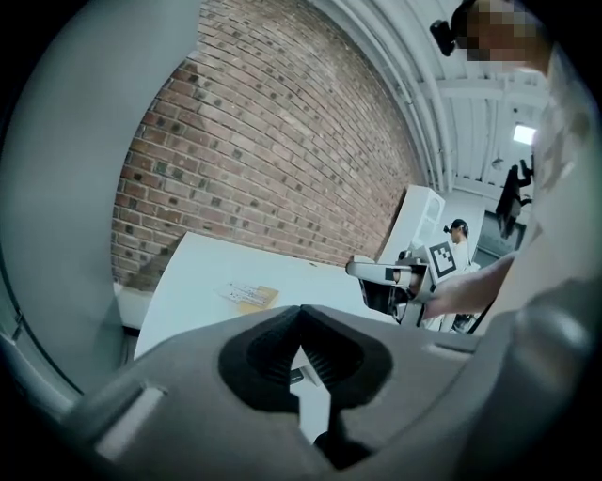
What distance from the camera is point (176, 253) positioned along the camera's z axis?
37.0 centimetres

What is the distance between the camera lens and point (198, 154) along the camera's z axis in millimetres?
472

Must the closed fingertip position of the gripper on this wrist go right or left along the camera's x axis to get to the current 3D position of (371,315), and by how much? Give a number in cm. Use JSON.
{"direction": "right", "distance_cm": 29.4}

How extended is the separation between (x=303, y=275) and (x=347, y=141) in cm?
91.7

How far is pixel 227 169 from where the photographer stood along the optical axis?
1.836 feet

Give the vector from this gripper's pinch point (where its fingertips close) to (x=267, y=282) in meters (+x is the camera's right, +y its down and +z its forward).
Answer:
(-0.124, 0.104, 0.376)

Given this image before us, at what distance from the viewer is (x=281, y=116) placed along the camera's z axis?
1.901ft

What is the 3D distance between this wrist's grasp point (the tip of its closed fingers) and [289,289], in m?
0.415

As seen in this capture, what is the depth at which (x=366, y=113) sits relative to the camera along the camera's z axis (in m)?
0.825

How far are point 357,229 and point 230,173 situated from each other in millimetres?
1065

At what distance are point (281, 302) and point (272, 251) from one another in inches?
17.81

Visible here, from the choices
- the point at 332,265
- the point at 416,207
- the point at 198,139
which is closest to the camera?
the point at 198,139

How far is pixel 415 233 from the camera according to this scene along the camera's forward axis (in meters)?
1.296

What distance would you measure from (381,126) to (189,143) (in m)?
1.409

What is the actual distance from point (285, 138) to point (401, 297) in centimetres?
79.2

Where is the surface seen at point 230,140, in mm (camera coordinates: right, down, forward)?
(-307, -435, 518)

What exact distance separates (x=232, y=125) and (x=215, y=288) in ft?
2.170

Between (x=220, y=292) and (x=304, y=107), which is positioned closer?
(x=220, y=292)

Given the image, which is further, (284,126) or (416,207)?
(416,207)

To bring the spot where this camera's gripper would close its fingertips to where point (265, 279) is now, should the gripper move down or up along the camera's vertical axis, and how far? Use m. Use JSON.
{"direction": "down", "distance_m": 0.098}

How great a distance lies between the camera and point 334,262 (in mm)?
1187

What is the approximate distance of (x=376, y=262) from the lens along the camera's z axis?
5.220ft

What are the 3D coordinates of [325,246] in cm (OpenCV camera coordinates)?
(19.5, 6.2, 106.2)

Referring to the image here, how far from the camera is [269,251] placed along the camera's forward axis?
82.2 centimetres

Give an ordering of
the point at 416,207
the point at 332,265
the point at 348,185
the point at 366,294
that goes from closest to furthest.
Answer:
the point at 366,294
the point at 348,185
the point at 332,265
the point at 416,207

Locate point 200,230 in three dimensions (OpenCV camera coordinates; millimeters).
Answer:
(-467, -37, 587)

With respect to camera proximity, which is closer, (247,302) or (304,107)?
(247,302)
